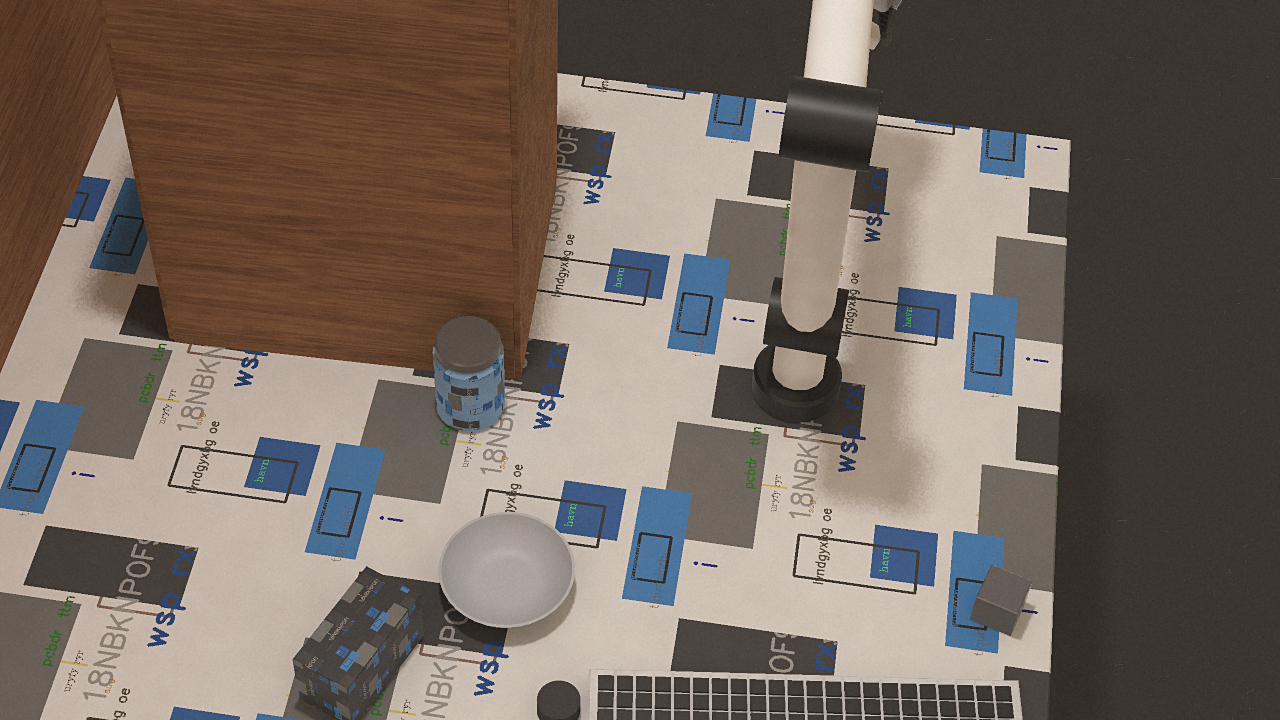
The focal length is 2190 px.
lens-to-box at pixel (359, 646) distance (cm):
213
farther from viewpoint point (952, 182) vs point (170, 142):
point (952, 182)
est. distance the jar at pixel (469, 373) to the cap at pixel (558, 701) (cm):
37
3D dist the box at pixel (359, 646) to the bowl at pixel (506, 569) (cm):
21
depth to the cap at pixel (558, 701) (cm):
217
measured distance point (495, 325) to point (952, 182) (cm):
63
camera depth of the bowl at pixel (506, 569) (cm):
228
